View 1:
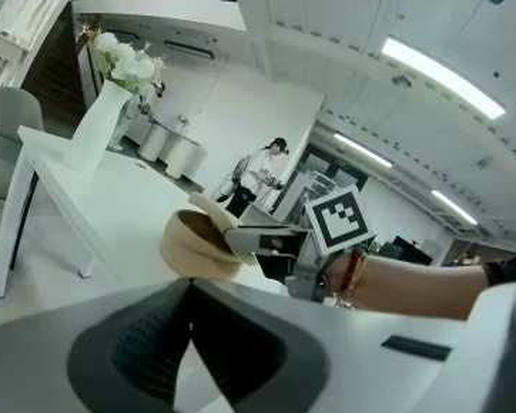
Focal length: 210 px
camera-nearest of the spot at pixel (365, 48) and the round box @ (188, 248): The round box @ (188, 248).
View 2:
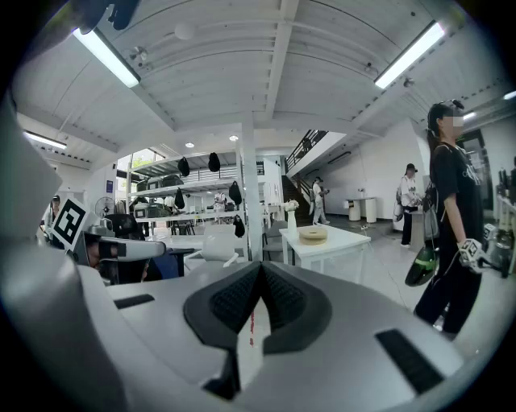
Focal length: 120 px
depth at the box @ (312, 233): 86.7 centimetres.
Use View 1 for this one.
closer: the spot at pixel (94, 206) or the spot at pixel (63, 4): The spot at pixel (94, 206).
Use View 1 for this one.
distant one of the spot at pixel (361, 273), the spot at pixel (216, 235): The spot at pixel (216, 235).
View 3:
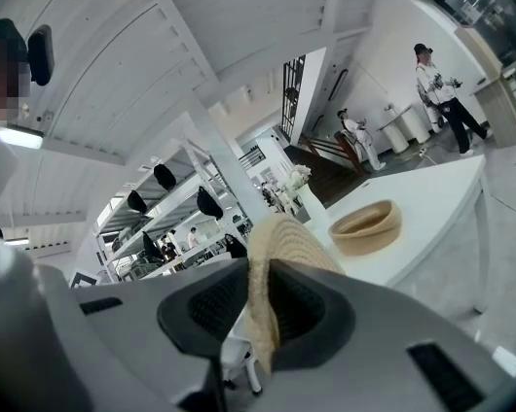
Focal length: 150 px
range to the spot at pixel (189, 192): 115.1 centimetres.
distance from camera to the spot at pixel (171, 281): 6.6 centimetres.
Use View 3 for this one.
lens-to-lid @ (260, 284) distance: 10.6 centimetres.
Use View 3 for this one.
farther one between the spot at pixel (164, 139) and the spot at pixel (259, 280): The spot at pixel (164, 139).
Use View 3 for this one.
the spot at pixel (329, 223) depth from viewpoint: 71.7 centimetres.
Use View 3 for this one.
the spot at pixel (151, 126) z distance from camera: 173.1 centimetres.
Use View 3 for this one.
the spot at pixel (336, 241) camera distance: 41.4 centimetres.
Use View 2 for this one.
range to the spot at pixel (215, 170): 149.7 centimetres.
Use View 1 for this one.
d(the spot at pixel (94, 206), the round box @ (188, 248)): 20.3 centimetres.
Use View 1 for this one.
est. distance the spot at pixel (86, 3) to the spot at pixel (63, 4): 353.0 centimetres.
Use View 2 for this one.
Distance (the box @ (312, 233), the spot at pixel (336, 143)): 337.8 centimetres.
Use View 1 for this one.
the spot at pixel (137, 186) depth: 58.8 centimetres.
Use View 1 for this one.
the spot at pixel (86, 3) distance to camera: 267.9 centimetres.
